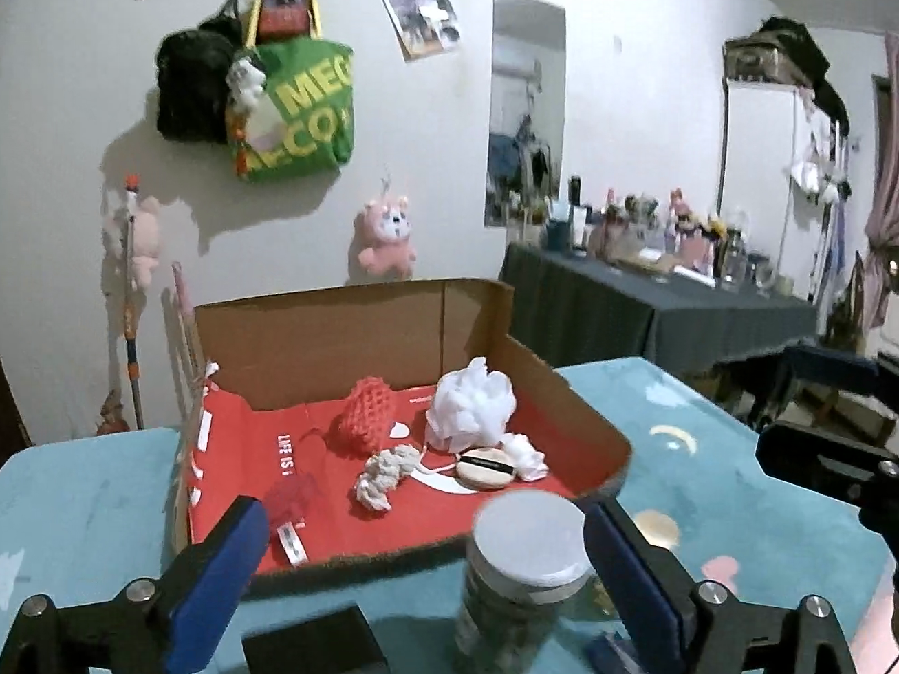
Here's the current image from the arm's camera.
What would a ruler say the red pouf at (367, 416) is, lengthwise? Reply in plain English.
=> The longest side of the red pouf at (367, 416) is approximately 7.6 cm.
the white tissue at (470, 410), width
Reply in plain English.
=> The breadth of the white tissue at (470, 410) is about 7.7 cm.
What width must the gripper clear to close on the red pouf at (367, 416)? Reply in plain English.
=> The estimated width of the red pouf at (367, 416) is 5.0 cm.
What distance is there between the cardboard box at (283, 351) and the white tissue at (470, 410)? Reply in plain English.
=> The Euclidean distance from the cardboard box at (283, 351) to the white tissue at (470, 410) measures 21.4 cm.
